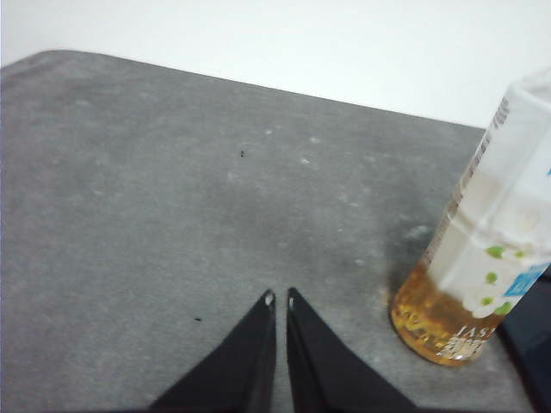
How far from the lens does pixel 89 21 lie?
25.14 inches

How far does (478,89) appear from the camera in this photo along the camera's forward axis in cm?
70.3

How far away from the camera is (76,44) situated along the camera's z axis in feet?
2.163

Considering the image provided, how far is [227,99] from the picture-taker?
0.611 metres

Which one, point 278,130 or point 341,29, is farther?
point 341,29

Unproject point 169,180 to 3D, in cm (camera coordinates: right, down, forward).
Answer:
(-11.1, -2.6, 38.6)

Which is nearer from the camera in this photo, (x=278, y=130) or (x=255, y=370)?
(x=255, y=370)

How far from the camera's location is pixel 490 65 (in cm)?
67.9

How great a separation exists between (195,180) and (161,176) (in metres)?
0.033

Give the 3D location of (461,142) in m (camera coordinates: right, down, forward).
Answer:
(0.298, -0.107, 0.650)

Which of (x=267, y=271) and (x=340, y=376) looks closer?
(x=340, y=376)

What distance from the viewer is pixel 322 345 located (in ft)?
0.281

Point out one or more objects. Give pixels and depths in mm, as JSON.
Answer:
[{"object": "jasmine bottle", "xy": [479, 259], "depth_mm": 214}]

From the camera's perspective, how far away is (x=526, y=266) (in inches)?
8.14

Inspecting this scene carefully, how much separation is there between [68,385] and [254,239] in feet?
0.561

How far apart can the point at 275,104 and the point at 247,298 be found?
1.394ft

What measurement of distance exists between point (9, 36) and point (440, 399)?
795 millimetres

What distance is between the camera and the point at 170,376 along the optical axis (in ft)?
0.722
